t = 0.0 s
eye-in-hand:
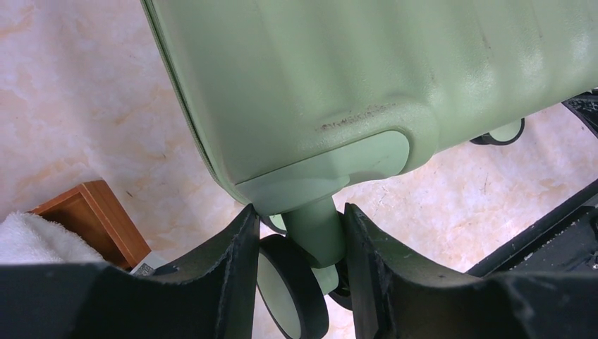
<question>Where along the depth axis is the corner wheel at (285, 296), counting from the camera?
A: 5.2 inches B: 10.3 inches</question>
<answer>A</answer>
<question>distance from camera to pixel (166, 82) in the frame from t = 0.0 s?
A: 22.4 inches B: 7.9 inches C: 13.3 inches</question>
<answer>C</answer>
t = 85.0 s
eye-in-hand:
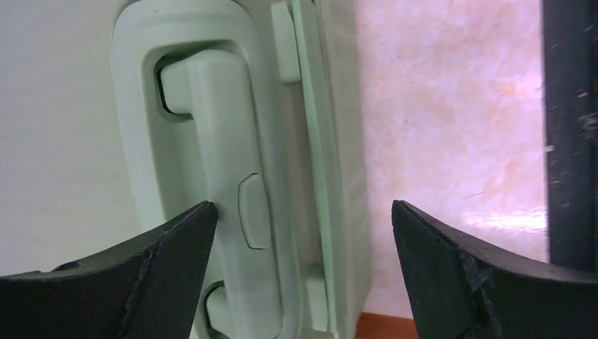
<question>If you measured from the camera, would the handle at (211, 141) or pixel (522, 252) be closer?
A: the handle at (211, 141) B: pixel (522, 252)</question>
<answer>A</answer>
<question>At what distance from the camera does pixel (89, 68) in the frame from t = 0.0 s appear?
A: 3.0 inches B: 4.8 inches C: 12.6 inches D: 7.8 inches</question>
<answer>C</answer>
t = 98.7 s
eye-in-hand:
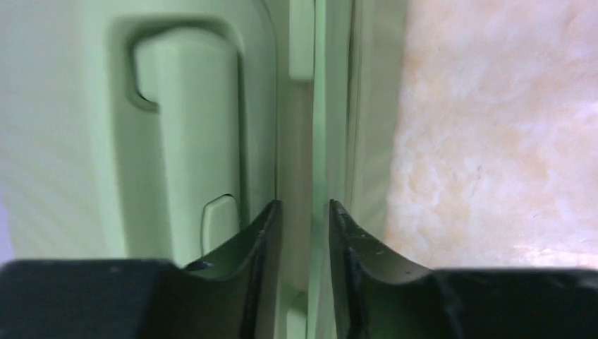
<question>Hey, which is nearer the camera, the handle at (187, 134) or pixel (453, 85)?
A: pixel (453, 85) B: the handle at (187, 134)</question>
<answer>B</answer>
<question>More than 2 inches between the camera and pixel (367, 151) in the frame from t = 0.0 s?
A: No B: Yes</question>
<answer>B</answer>
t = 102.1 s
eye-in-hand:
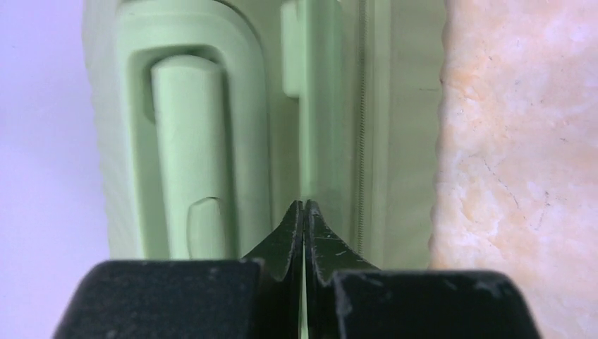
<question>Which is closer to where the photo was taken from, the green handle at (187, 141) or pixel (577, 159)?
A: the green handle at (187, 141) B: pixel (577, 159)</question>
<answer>A</answer>
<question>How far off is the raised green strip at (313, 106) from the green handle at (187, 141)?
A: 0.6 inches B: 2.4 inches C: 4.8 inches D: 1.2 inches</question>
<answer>B</answer>
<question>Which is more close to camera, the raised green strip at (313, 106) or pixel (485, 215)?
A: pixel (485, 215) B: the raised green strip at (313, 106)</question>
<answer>B</answer>
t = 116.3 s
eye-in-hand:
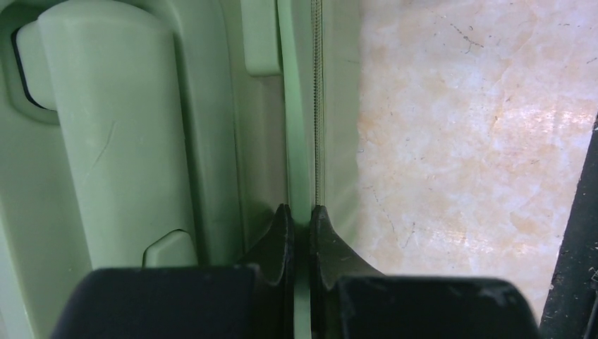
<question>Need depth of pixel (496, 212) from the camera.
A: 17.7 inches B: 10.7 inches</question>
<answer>B</answer>
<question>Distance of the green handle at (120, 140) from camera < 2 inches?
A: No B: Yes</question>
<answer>A</answer>
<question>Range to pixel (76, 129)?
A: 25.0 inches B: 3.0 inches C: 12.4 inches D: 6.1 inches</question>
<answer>B</answer>
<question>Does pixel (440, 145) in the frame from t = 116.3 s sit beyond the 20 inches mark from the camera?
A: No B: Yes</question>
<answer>A</answer>
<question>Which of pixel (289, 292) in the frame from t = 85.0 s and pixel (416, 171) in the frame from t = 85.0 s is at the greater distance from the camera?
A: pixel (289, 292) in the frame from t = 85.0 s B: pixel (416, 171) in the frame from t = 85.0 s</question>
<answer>B</answer>
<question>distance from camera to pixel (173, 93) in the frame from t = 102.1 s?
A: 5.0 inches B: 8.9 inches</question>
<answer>A</answer>
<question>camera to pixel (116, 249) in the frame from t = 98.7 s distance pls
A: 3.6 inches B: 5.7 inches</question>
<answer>B</answer>
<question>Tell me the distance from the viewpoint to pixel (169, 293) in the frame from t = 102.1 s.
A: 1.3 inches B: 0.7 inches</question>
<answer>A</answer>
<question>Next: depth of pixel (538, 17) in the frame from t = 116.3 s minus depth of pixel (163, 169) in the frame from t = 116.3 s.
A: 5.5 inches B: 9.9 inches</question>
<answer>A</answer>
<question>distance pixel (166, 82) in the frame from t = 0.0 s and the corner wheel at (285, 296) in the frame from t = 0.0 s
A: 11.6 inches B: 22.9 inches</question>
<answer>A</answer>
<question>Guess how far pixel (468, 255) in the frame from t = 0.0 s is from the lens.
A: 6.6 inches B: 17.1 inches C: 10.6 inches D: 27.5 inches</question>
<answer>B</answer>
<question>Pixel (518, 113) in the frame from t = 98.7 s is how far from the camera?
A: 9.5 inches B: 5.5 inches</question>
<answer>A</answer>
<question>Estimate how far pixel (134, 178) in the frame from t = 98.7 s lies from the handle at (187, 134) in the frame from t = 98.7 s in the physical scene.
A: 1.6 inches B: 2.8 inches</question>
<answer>A</answer>
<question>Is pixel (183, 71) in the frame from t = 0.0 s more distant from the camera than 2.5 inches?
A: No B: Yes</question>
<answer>B</answer>
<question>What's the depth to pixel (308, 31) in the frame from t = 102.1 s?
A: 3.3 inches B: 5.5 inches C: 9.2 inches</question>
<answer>B</answer>
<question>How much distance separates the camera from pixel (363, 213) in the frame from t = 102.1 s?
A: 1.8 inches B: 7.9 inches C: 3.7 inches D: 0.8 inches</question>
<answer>B</answer>
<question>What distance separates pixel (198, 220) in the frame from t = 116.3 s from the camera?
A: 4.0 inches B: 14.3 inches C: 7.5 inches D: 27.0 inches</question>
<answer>A</answer>
